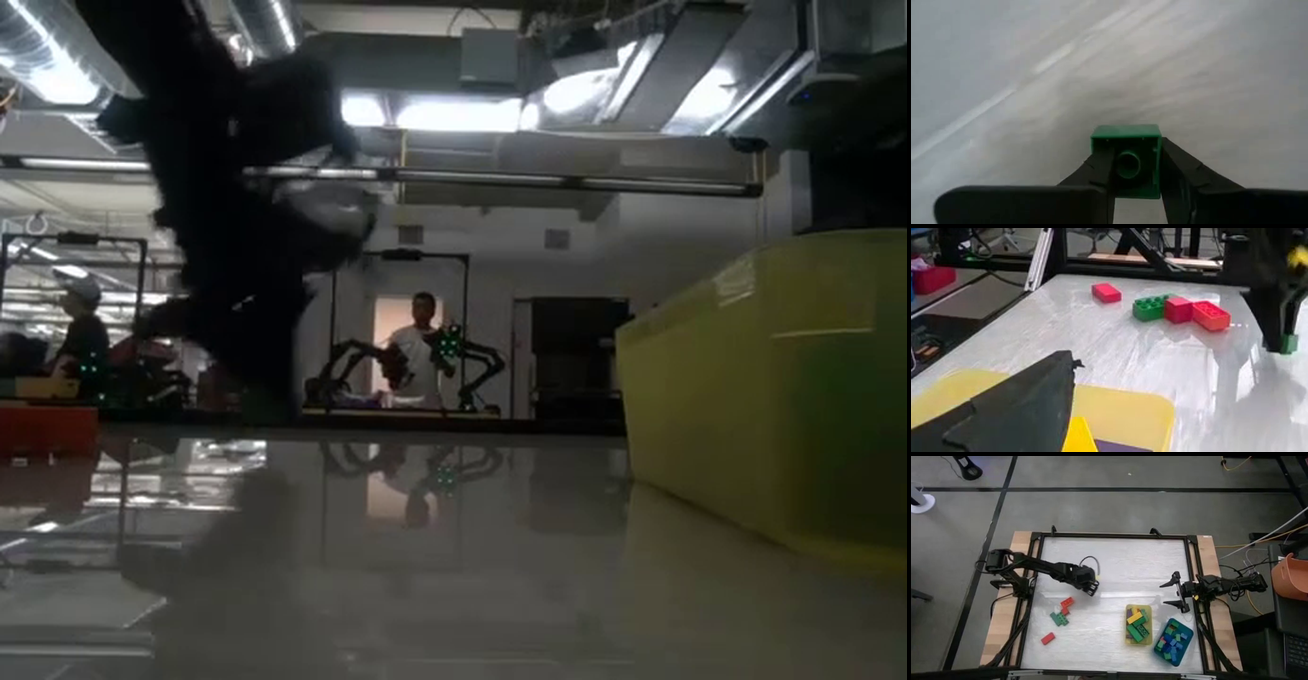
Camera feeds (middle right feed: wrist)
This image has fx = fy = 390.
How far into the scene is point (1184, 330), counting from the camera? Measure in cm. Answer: Maybe 56.6 centimeters.
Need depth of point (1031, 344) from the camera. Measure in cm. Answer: Close to 54.1 centimeters.
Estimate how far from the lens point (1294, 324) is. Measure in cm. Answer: Close to 44.5 centimeters.
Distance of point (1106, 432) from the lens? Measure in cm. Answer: Maybe 31.3 centimeters.
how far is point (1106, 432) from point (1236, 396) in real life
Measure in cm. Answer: Around 17.3 centimeters, point to point.
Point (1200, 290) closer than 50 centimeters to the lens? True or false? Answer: False
